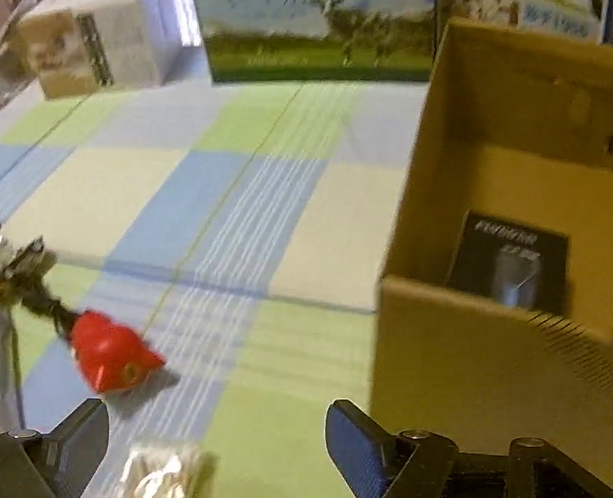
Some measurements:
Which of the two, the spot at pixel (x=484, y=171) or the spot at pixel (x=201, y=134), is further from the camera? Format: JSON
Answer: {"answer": "spot at pixel (x=201, y=134)"}
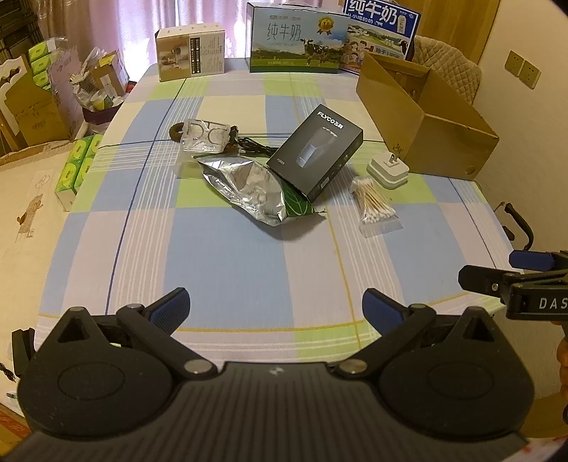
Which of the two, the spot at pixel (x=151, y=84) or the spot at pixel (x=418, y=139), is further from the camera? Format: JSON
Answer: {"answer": "spot at pixel (x=151, y=84)"}
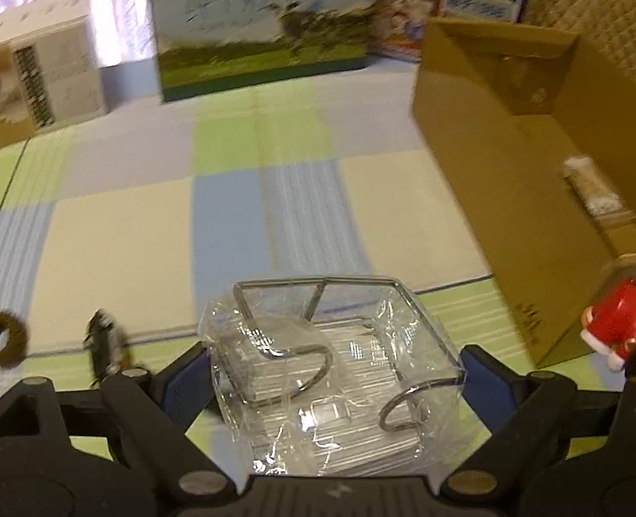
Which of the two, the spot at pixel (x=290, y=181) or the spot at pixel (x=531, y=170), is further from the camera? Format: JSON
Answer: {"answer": "spot at pixel (x=290, y=181)"}
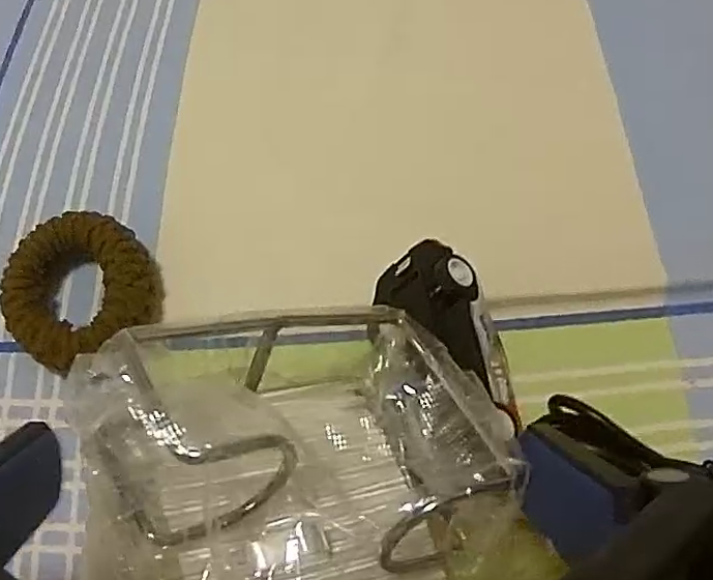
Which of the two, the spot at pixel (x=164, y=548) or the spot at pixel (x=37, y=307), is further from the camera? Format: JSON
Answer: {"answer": "spot at pixel (x=37, y=307)"}
